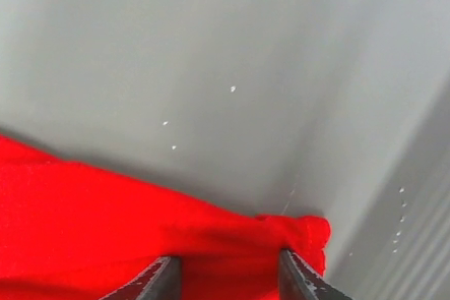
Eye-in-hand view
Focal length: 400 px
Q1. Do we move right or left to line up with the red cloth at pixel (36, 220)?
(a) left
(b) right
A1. (a)

